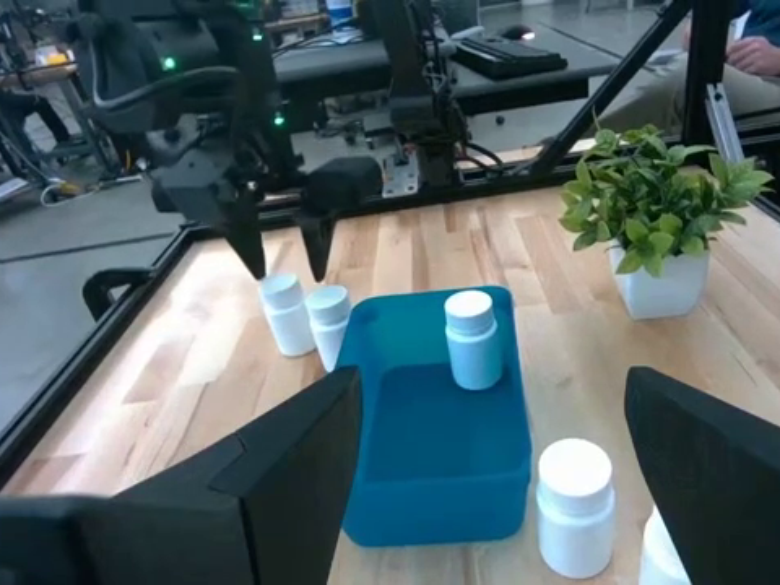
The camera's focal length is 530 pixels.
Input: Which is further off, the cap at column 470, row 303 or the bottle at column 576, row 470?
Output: cap
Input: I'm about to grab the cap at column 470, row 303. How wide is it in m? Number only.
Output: 0.032
